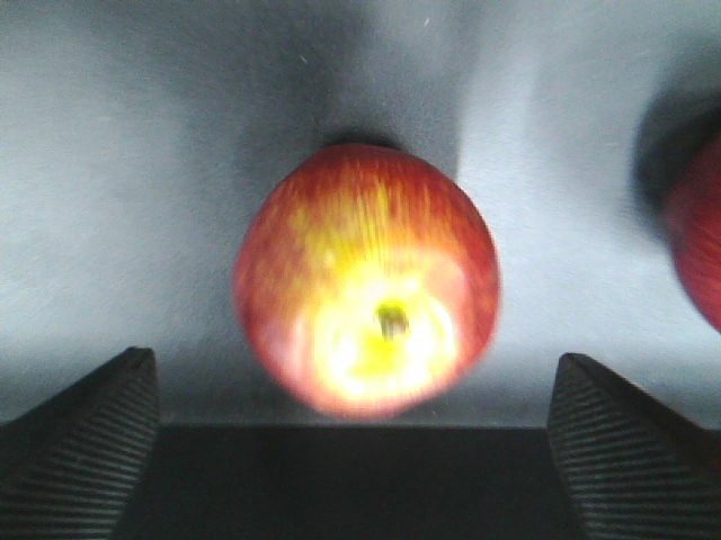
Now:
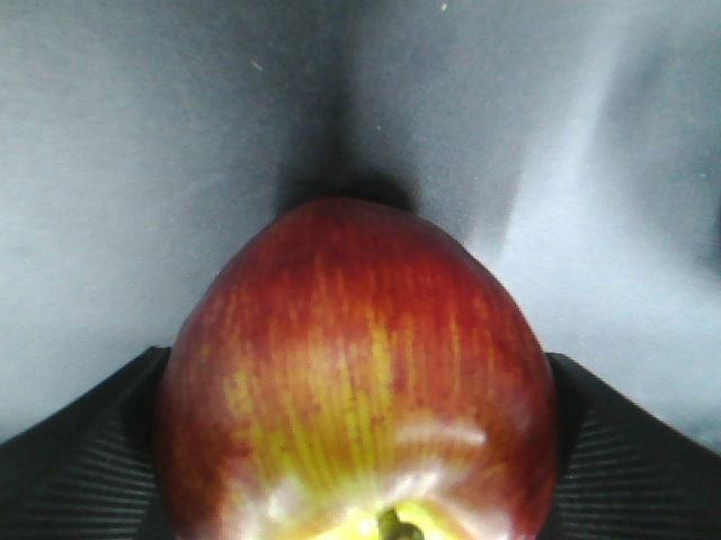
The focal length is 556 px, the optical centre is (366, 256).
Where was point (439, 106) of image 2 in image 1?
[425, 89]
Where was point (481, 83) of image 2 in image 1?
[453, 73]
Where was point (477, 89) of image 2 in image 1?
[450, 77]
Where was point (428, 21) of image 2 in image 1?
[417, 31]
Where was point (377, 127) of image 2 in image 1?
[383, 103]
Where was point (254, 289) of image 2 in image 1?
[305, 178]
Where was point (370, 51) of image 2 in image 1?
[378, 50]
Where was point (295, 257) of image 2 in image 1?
[331, 161]
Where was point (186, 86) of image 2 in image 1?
[255, 72]
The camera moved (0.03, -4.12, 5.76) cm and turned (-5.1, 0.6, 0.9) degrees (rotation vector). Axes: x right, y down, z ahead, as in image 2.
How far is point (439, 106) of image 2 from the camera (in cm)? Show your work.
Same point in image 1: (425, 89)
Lens distortion: small
Without the rotation = (425, 89) rotated by (5.1, -0.6, -0.9) degrees = (418, 33)
Disparity in y = 33 - 106 = -73 px
Pixels from centre = 33 - 256 = -223 px
Depth = (focal length * move down - pixels from centre * move ahead) / disparity = (556 * (-4.12) - (-223) * 5.76) / (-73) = (-2290.72 - (-1284.48)) / (-73) = -1006.24 / (-73) = 13.8 cm
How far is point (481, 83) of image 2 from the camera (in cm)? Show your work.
Same point in image 1: (453, 73)
Lens distortion: small
Without the rotation = (453, 73) rotated by (5.1, -0.6, -0.9) degrees = (447, 15)
Disparity in y = 15 - 83 = -68 px
Pixels from centre = 15 - 256 = -241 px
Depth = (focal length * move down - pixels from centre * move ahead) / disparity = (556 * (-4.12) - (-241) * 5.76) / (-68) = (-2290.72 - (-1388.16)) / (-68) = -902.56 / (-68) = 13.3 cm
